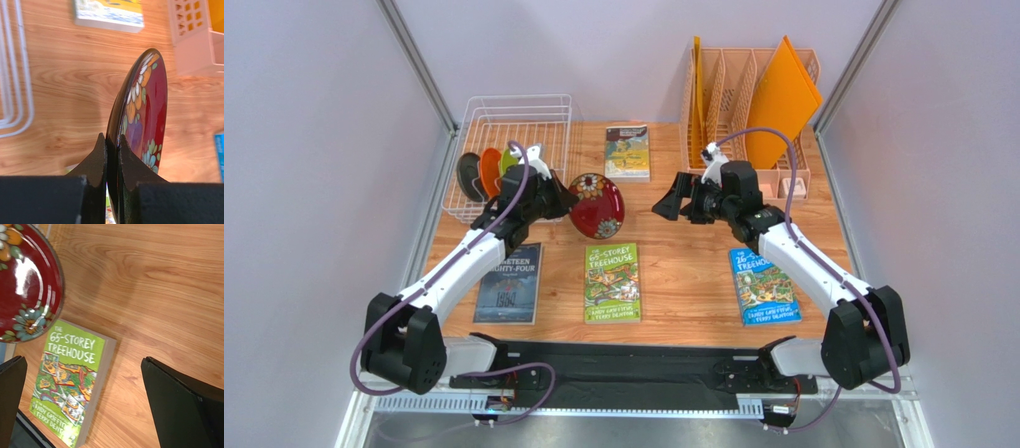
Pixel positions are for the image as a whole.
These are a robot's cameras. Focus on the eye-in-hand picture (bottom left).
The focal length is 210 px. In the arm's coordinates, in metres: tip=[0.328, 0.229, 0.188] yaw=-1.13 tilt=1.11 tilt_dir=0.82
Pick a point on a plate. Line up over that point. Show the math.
Plate: pixel (7, 285)
Where the gripper would land: (158, 359)
Gap right in the picture ~ -0.133 m
Gap up in the picture ~ 0.093 m
Picture right, in the arm's axes = (cos(yaw), sin(yaw)) = (cos(-1.13), sin(-1.13)) = (0.427, -0.904)
Picture up, in the arm's axes = (-sin(yaw), cos(yaw)) = (0.904, 0.427)
Move = gap right * picture right + gap up * picture up = -0.133 * (0.427, -0.904) + 0.093 * (0.904, 0.427) = (0.027, 0.160) m
New position = tip + move = (0.328, 0.229) + (0.027, 0.160) = (0.355, 0.389) m
Distance to move = sqrt(0.027**2 + 0.160**2) = 0.162 m
Lined up to begin with (within 0.02 m)? 0.162 >= 0.02, so no
